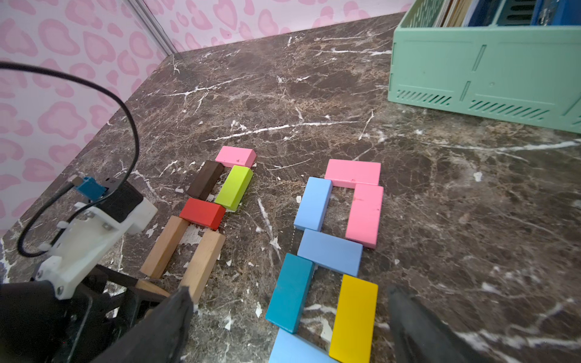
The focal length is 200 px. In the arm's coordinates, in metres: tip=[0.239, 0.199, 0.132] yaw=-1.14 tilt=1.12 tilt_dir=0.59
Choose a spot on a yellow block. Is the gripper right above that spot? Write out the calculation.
Yellow block: at (352, 338)
Spot straight below the gripper: (329, 319)
Offset right in the image ≈ 0.018 m
Offset up in the image ≈ -0.014 m
Image right, in the arm's axes = (cos(yaw), sin(yaw)) = (cos(-1.14), sin(-1.14)) = (0.418, -0.909)
Image up, in the arm's axes = (-sin(yaw), cos(yaw)) = (0.909, 0.418)
Move = offset right * image right + offset up * image up = 0.018 * (0.418, -0.909) + (-0.014) * (0.909, 0.418) = (-0.005, -0.022) m
Goal = tip + move = (0.239, 0.199) + (-0.005, -0.022) = (0.234, 0.177) m
Length of the move = sqrt((-0.005)^2 + (-0.022)^2) = 0.023 m
Lined up (within 0.02 m)? 0.023 >= 0.02, so no
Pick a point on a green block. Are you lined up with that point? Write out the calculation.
Green block: at (228, 198)
Spot straight below the gripper: (329, 319)
Offset right in the image ≈ -0.120 m
Offset up in the image ≈ 0.131 m
Image right, in the arm's axes = (cos(yaw), sin(yaw)) = (cos(-1.14), sin(-1.14)) = (0.418, -0.909)
Image up, in the arm's axes = (-sin(yaw), cos(yaw)) = (0.909, 0.418)
Move = offset right * image right + offset up * image up = -0.120 * (0.418, -0.909) + 0.131 * (0.909, 0.418) = (0.069, 0.164) m
Goal = tip + move = (0.239, 0.199) + (0.069, 0.164) = (0.308, 0.363) m
Length of the move = sqrt(0.069^2 + 0.164^2) = 0.178 m
Lined up (within 0.02 m)? 0.178 >= 0.02, so no
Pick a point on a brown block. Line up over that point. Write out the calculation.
Brown block: at (154, 266)
Spot straight below the gripper: (329, 319)
Offset right in the image ≈ -0.216 m
Offset up in the image ≈ 0.055 m
Image right, in the arm's axes = (cos(yaw), sin(yaw)) = (cos(-1.14), sin(-1.14)) = (0.418, -0.909)
Image up, in the arm's axes = (-sin(yaw), cos(yaw)) = (0.909, 0.418)
Move = offset right * image right + offset up * image up = -0.216 * (0.418, -0.909) + 0.055 * (0.909, 0.418) = (-0.040, 0.219) m
Goal = tip + move = (0.239, 0.199) + (-0.040, 0.219) = (0.199, 0.418) m
Length of the move = sqrt((-0.040)^2 + 0.219^2) = 0.223 m
Lined up to begin with (within 0.02 m)? 0.223 >= 0.02, so no
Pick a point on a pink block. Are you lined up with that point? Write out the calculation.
Pink block: at (368, 197)
Spot straight below the gripper: (329, 319)
Offset right in the image ≈ 0.055 m
Offset up in the image ≈ 0.101 m
Image right, in the arm's axes = (cos(yaw), sin(yaw)) = (cos(-1.14), sin(-1.14)) = (0.418, -0.909)
Image up, in the arm's axes = (-sin(yaw), cos(yaw)) = (0.909, 0.418)
Move = offset right * image right + offset up * image up = 0.055 * (0.418, -0.909) + 0.101 * (0.909, 0.418) = (0.115, -0.008) m
Goal = tip + move = (0.239, 0.199) + (0.115, -0.008) = (0.354, 0.191) m
Length of the move = sqrt(0.115^2 + (-0.008)^2) = 0.115 m
Lined up (within 0.02 m)? 0.115 >= 0.02, so no
